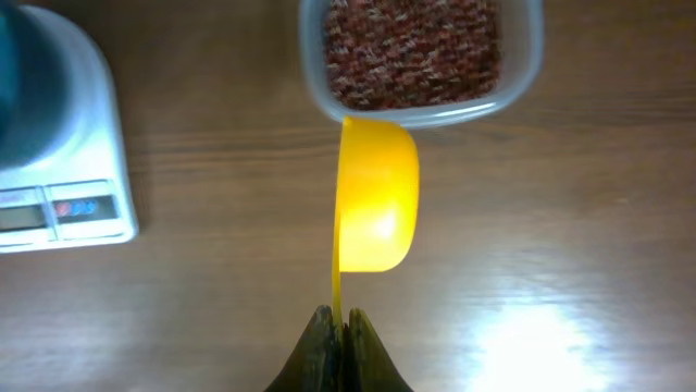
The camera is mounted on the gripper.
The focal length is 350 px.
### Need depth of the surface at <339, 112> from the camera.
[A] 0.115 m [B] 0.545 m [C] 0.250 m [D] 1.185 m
C

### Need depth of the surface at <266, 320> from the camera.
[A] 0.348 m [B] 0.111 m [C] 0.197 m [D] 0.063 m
A

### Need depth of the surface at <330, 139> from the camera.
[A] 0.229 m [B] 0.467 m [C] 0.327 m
C

